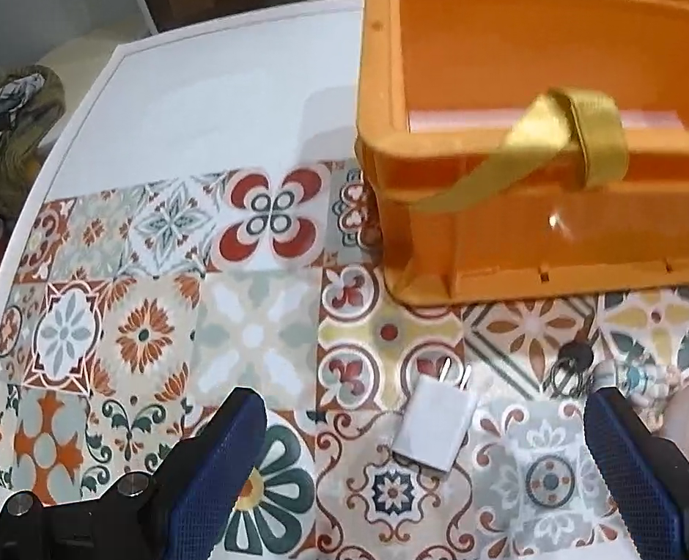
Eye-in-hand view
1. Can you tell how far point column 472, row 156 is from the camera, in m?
That's 0.162 m.
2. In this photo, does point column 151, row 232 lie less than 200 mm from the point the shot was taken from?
No.
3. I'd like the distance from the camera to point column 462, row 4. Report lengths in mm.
263 mm, roughly.
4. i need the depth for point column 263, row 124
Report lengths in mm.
403 mm, roughly.
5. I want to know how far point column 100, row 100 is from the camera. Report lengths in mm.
Approximately 498 mm.
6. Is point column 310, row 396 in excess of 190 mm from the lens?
Yes.
